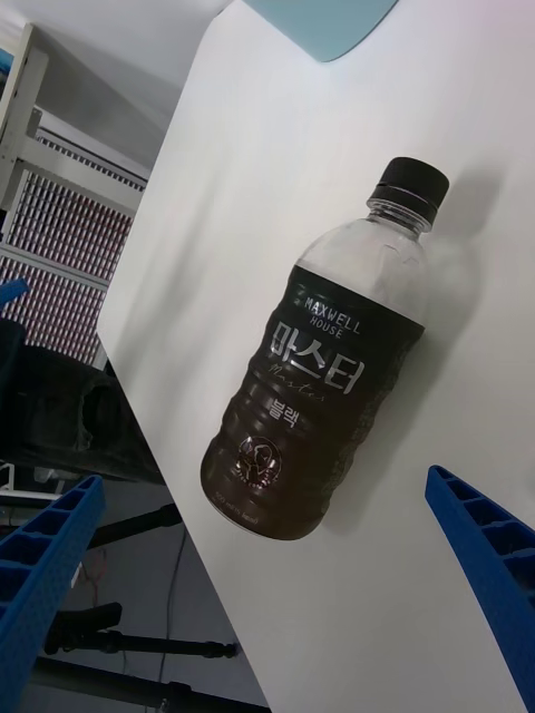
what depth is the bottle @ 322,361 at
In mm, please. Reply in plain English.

187 millimeters.

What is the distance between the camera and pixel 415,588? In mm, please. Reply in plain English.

Roughly 187 millimeters from the viewpoint.

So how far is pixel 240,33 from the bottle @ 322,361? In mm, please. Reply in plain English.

Around 633 millimeters.

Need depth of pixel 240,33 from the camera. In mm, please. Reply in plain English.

It's 614 millimeters away.

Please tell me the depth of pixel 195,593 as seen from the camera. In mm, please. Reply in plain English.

It's about 1809 millimeters away.

